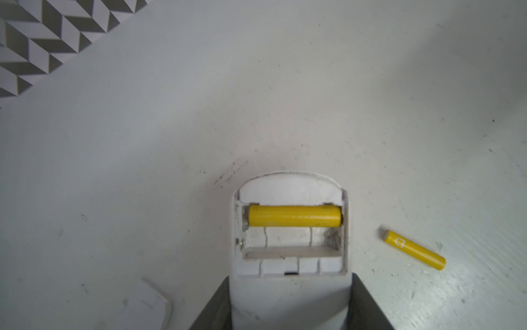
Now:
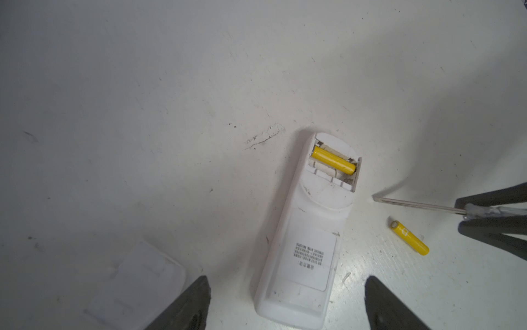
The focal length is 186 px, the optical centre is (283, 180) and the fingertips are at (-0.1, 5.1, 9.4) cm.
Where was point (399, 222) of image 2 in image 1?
[392, 231]
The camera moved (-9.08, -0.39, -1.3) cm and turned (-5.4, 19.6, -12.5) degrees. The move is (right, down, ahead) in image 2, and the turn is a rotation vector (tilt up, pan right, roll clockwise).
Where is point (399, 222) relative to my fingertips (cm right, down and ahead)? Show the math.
Same point in image 1: (392, 231)
Lens distortion: small
Corrected for the turn = (392, 231) rotated by (5.4, -19.6, 12.5) degrees = (308, 221)
Shift in x = 308 − 399 = -91 px
Pixels from centre = 308 − 283 = 25 px
Depth = (focal length × move right − pixels from centre × move ahead) ÷ shift = (186 × (-9.08) − 25 × (-1.3)) ÷ (-91) = (-1688.88 − (-32.5)) ÷ (-91) = -1656.38 ÷ (-91) = 18.2 cm
Right of the camera ≈ 11.3 cm
Down from the camera ≈ 3.7 cm
From the fingertips = (right, down, depth) − fingertips = (11.3, 3.7, 18.2) − (-0.1, 5.1, 9.4) = (11.4, -1.4, 8.8) cm
Between the fingers? no
